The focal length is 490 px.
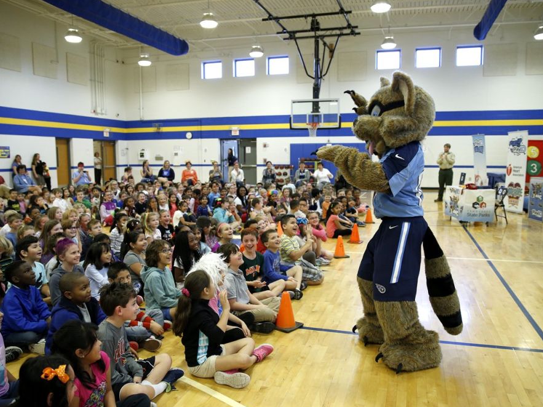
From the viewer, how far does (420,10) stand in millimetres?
15801

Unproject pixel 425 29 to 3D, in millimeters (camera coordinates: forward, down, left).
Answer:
(17103, -6004, -5295)

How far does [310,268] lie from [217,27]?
1372 cm

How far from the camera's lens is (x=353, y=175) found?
11.7 feet

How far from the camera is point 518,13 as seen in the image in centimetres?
1590

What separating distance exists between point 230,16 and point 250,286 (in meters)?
12.9

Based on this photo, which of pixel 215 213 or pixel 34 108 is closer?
pixel 215 213

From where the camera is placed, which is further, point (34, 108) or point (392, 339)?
point (34, 108)

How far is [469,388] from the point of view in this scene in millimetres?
3298

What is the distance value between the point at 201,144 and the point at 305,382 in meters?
17.2

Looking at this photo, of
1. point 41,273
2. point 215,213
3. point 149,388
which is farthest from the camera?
point 215,213

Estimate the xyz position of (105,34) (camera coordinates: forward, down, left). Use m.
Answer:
(17.56, -6.04, 5.92)

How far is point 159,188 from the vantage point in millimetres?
12247

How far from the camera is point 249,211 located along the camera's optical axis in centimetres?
961

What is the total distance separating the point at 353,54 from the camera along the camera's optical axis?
17.9 meters

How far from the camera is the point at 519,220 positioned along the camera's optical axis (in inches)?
439

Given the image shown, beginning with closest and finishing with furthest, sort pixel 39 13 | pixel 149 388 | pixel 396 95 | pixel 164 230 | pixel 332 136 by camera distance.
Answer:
pixel 149 388 < pixel 396 95 < pixel 164 230 < pixel 39 13 < pixel 332 136

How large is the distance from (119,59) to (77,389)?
19572 mm

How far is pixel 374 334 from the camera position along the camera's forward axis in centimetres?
400

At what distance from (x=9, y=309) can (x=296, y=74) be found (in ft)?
52.8

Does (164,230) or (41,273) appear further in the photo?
(164,230)

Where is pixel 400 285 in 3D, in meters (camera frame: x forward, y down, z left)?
(3.46, 0.58, -0.90)

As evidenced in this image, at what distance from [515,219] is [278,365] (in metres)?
9.45
